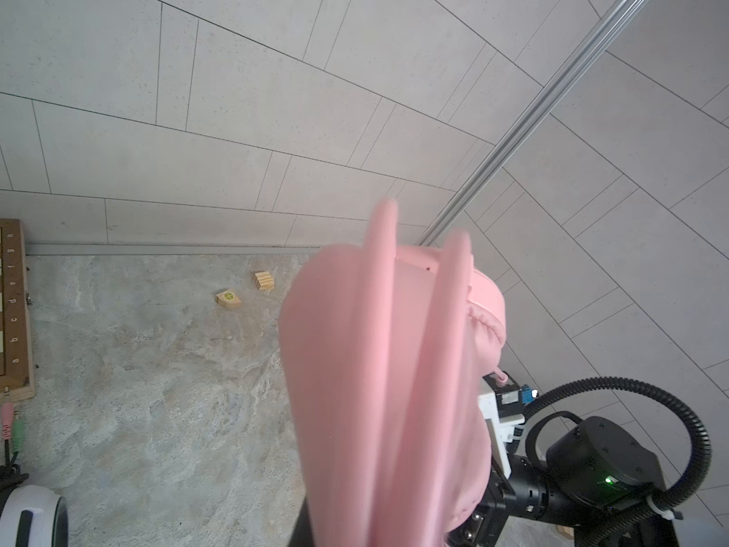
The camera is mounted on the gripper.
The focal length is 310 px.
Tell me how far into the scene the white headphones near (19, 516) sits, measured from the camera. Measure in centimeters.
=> 19.7cm.
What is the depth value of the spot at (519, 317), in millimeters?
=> 804mm.
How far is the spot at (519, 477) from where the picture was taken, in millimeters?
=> 318mm.
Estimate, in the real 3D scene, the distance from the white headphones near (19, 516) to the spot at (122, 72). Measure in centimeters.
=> 42.1cm.
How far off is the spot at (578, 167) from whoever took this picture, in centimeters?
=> 71.3cm.
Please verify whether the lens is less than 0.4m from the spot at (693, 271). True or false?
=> False.
